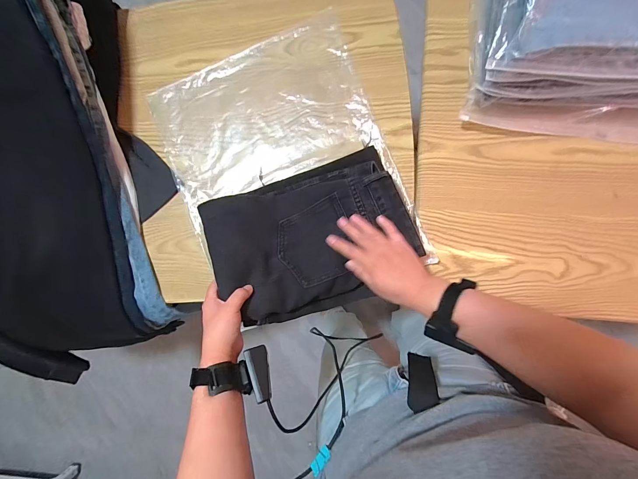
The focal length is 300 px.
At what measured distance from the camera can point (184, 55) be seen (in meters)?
0.603

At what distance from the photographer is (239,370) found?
401 millimetres

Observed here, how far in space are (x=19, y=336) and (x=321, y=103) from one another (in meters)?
0.729

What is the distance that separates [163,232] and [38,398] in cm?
152.8

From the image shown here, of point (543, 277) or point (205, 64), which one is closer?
point (543, 277)

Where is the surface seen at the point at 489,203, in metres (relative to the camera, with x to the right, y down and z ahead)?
(0.288, -0.060, 0.513)

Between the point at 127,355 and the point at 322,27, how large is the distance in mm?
1583

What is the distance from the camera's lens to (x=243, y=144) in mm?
577

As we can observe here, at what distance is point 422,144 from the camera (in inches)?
21.12

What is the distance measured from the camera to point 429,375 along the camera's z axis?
378 mm

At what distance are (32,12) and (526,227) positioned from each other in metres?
0.841

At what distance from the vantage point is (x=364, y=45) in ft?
1.817

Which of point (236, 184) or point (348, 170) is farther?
point (236, 184)

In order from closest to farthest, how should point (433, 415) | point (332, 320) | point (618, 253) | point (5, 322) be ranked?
point (433, 415), point (618, 253), point (5, 322), point (332, 320)

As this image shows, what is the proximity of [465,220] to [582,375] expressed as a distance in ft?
0.978

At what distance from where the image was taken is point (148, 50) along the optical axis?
0.610 meters

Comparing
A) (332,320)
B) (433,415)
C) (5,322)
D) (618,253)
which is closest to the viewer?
(433,415)

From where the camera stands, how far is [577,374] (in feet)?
0.859

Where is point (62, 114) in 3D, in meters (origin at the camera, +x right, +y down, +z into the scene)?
(-0.414, -0.203, 0.489)

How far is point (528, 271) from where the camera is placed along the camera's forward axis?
1.664 ft

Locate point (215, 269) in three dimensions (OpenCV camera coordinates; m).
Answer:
(-0.159, 0.046, 0.468)

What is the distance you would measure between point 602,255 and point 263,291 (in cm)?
55.4

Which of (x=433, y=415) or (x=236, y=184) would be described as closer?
(x=433, y=415)
